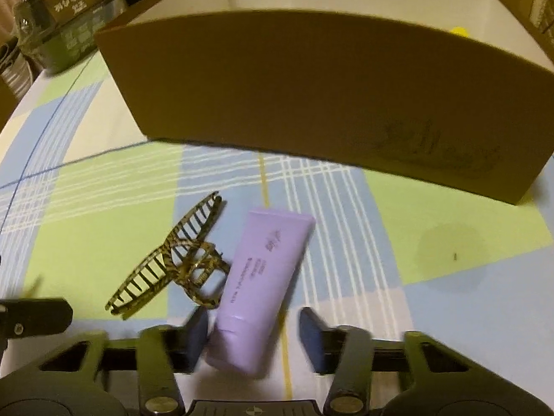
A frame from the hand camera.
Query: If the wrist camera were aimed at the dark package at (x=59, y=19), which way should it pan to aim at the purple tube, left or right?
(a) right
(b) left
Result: (a) right
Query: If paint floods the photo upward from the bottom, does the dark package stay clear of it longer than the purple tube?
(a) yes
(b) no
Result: (a) yes
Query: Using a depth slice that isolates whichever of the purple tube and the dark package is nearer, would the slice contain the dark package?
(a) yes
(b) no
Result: (b) no
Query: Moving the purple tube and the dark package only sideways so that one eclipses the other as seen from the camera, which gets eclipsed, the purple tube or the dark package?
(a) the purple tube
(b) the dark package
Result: (b) the dark package
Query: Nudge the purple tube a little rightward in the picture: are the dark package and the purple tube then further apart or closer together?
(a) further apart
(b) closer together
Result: (a) further apart
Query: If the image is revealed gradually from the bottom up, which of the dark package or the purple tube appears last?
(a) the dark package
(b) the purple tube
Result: (a) the dark package
